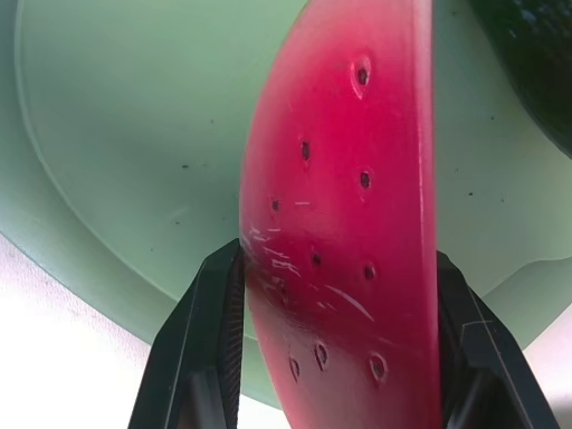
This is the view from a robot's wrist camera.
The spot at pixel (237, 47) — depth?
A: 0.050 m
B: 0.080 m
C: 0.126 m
C
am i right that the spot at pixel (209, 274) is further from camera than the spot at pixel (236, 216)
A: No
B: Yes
A
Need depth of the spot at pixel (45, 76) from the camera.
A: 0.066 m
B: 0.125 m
B
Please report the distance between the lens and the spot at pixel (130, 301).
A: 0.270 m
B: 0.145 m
B
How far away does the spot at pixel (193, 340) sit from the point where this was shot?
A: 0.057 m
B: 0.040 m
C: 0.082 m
C
